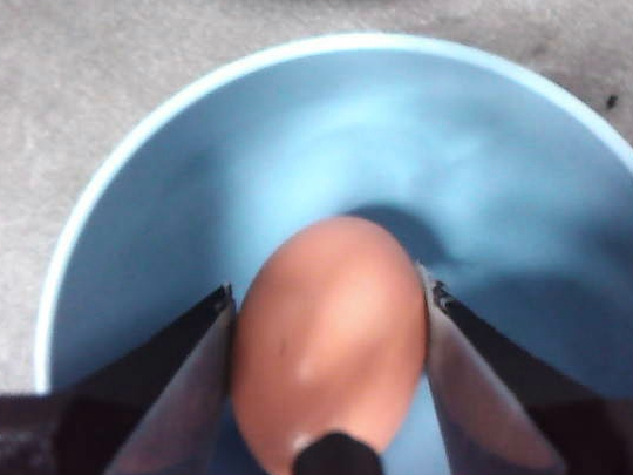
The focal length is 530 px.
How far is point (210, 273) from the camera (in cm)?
13.5
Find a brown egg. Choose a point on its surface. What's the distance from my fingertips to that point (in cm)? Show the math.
Where the fingertips would meet: pixel (329, 297), depth ≈ 13.4 cm
Brown egg: pixel (332, 334), depth ≈ 10.1 cm
Forward = object depth - fingertip depth = 10.1 - 13.4 = -3.3 cm
Right of the fingertips ≈ 0.1 cm
Down from the fingertips ≈ 0.1 cm
Straight-line distance = √(forward² + right² + down²) = √((-3.3)² + 0.1² + 0.1²) = 3.3 cm
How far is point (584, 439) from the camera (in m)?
0.069
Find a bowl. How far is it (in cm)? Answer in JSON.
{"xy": [503, 184], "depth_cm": 12.3}
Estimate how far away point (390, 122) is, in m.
0.121
